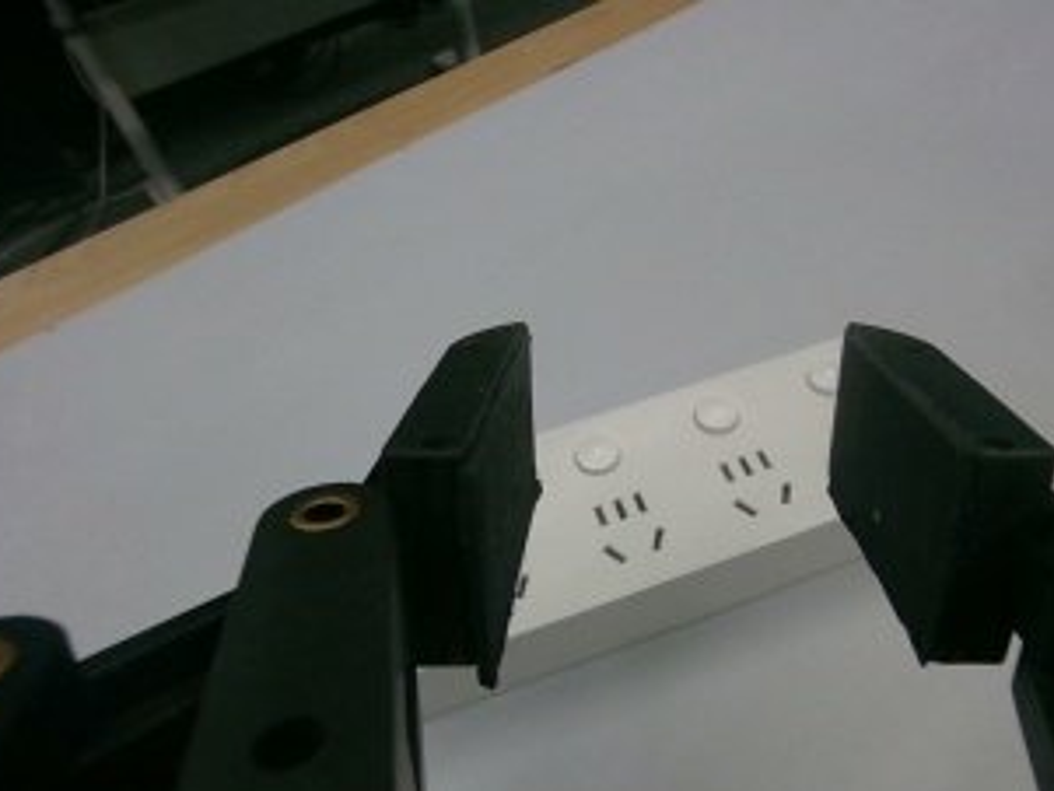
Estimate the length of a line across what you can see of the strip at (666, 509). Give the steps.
True size ~ 7.5 cm
Endpoints: (631, 403), (702, 615)
Size in the image = sqrt((702 - 631)**2 + (615 - 403)**2) = 224 px
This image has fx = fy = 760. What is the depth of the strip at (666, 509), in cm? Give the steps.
Distance = focal length * true size / size in the image = 760 * 7.5 / 224 = 25.4 cm
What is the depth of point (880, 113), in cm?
43.3
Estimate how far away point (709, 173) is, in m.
0.407
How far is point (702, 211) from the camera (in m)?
0.385
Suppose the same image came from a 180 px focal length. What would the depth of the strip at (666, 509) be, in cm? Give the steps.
Distance = focal length * true size / size in the image = 180 * 7.5 / 224 = 6.0 cm
